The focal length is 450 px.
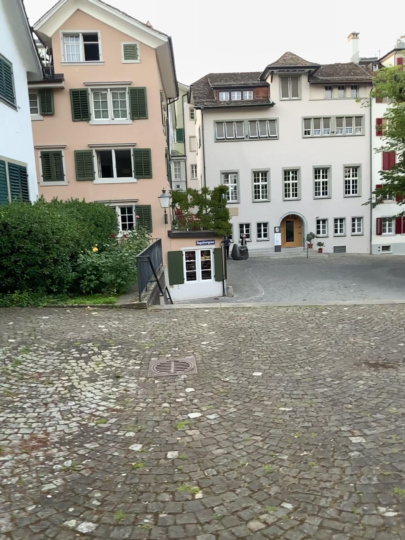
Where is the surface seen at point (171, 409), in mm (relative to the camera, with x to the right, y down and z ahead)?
(-296, 1282, 4090)

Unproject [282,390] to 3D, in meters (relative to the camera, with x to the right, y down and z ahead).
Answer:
(0.79, 1.21, 4.47)

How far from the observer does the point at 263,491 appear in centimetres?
270

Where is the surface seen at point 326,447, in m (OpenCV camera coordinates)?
(0.89, 1.29, 3.24)

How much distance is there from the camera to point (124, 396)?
4.41 metres

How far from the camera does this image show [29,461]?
10.3 feet

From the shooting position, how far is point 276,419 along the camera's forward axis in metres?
3.78

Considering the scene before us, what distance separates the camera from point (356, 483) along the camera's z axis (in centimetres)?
277

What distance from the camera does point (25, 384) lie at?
15.4ft

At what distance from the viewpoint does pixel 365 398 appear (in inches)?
163

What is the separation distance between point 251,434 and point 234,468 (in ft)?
1.78

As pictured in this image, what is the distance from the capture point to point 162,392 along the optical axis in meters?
4.53

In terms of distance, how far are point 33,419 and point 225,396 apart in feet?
5.76

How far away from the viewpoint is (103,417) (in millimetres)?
3908
